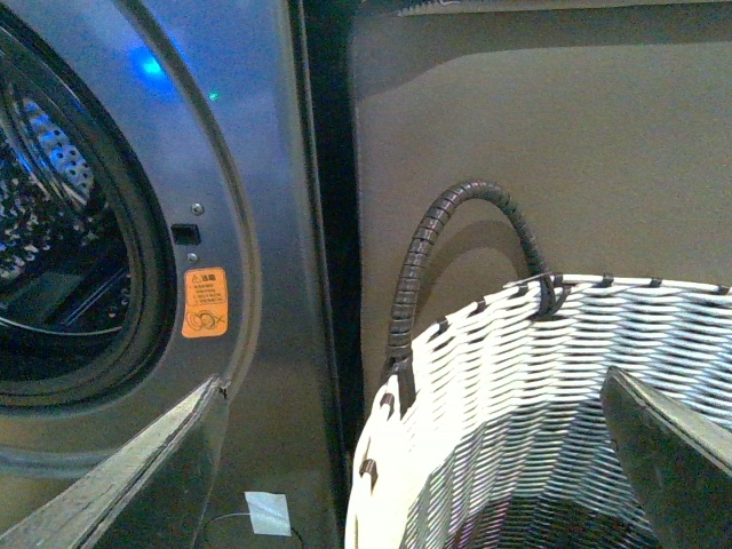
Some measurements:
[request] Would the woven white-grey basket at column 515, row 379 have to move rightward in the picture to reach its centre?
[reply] no
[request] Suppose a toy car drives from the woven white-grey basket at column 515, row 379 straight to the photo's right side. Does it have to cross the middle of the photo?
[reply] no
